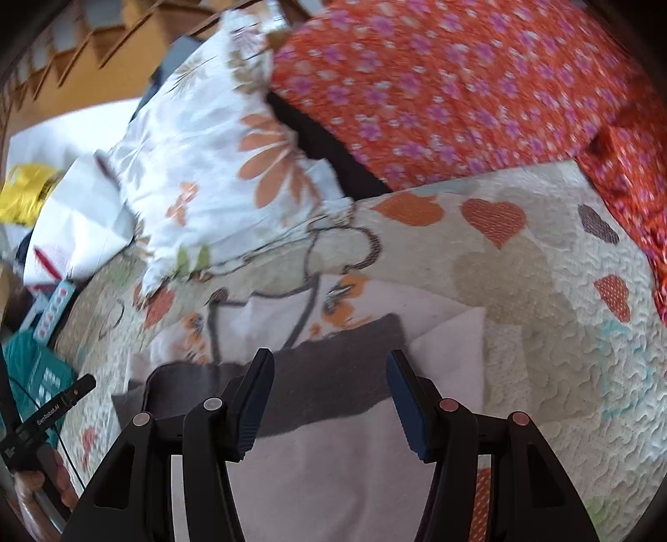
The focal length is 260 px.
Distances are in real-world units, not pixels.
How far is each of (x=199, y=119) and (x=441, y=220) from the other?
0.371m

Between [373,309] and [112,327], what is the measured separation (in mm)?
566

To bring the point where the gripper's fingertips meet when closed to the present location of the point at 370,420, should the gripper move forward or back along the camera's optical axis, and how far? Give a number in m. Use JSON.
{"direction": "forward", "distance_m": 0.031}

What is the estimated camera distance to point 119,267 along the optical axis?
0.565 metres

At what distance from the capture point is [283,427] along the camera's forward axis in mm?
180

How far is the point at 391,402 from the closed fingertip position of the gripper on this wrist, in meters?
0.070

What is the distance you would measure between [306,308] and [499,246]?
0.740 ft

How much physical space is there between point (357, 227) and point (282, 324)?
0.164m

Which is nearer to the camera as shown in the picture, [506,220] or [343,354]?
[343,354]

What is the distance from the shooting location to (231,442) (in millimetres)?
62

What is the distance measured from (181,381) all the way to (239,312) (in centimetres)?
11.9

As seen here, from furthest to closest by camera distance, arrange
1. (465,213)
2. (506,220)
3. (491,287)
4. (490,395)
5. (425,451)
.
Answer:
(465,213) > (506,220) > (491,287) > (490,395) > (425,451)

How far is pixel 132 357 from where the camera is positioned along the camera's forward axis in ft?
1.020

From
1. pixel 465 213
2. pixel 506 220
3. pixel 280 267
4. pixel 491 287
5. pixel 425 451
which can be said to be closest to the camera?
pixel 425 451

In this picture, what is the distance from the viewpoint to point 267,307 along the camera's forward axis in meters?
0.286

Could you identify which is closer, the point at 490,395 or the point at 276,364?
the point at 490,395

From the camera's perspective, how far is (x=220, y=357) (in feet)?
0.927

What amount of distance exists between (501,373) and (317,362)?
0.512ft

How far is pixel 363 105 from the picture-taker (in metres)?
0.314

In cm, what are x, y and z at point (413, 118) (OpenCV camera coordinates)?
(12.8, -25.8, 31.4)

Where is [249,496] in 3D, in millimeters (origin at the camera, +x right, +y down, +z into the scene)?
(-67, 175, 153)

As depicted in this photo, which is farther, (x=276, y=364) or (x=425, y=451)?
(x=276, y=364)

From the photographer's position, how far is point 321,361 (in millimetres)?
207

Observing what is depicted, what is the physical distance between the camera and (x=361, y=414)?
6.59 inches

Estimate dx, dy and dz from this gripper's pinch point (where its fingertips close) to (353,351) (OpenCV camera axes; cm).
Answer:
(1.8, 1.6, 7.6)

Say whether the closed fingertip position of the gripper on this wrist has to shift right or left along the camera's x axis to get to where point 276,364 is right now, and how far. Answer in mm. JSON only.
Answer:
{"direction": "left", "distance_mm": 49}

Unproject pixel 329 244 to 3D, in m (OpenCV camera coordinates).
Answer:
(0.000, -0.057, 0.337)
